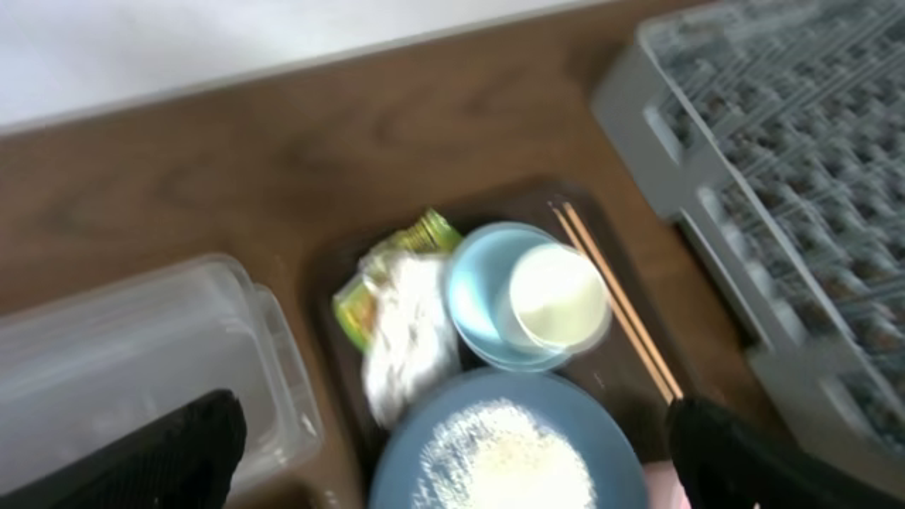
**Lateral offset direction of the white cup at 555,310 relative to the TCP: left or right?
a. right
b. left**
a. right

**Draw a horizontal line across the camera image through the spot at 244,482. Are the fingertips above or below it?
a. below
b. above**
b. above

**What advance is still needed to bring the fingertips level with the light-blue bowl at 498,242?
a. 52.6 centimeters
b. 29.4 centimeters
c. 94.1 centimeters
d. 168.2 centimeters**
b. 29.4 centimeters

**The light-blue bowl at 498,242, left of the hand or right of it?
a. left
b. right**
b. right

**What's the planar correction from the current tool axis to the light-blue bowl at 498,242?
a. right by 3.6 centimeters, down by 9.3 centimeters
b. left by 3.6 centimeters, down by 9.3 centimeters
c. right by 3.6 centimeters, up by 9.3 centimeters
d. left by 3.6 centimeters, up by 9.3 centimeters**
a. right by 3.6 centimeters, down by 9.3 centimeters

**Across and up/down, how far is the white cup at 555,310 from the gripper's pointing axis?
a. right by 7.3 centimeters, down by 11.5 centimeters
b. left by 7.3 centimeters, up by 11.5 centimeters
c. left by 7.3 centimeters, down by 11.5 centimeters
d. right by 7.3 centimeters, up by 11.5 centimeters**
a. right by 7.3 centimeters, down by 11.5 centimeters

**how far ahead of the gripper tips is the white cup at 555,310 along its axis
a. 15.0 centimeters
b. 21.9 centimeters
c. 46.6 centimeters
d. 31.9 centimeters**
b. 21.9 centimeters

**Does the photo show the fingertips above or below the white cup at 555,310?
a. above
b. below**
b. below

